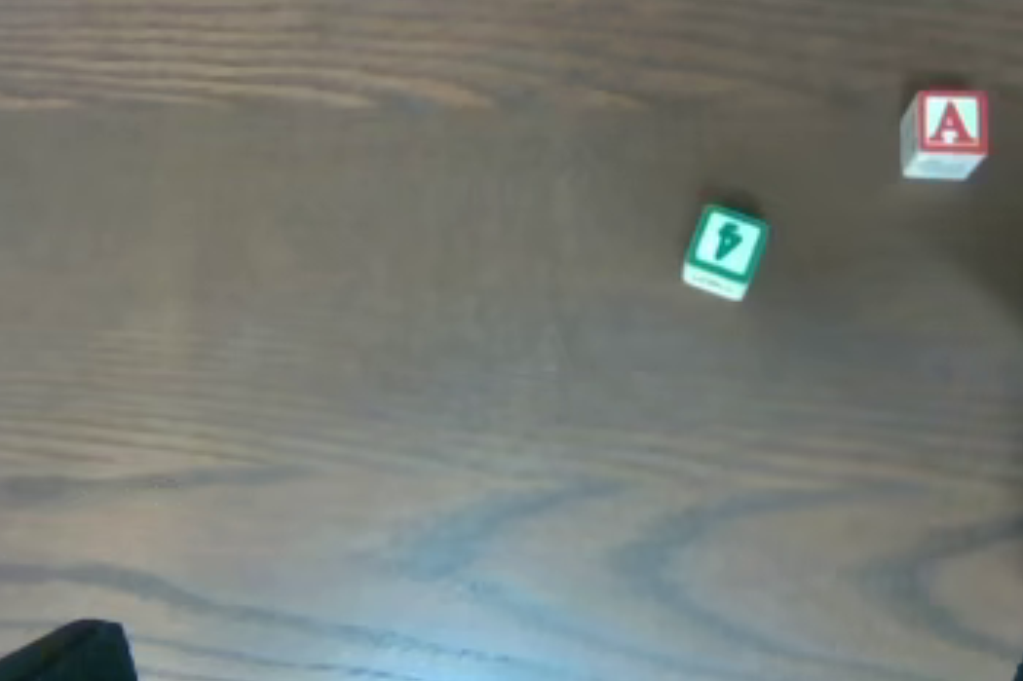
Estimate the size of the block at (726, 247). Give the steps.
Physical size ≈ 3.8 cm
Opposite edges: (711, 293), (738, 213)
Apparent size = √((738 - 711)² + (293 - 213)²) = 84 px
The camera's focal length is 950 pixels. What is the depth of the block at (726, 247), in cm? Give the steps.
Depth = focal length · physical size / apparent size = 950 · 3.8 / 84 = 43.0 cm
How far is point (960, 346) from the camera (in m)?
0.42
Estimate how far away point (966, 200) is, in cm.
43.8
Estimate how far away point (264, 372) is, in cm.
45.1
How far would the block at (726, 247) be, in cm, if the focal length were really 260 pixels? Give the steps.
Depth = focal length · physical size / apparent size = 260 · 3.8 / 84 = 11.8 cm
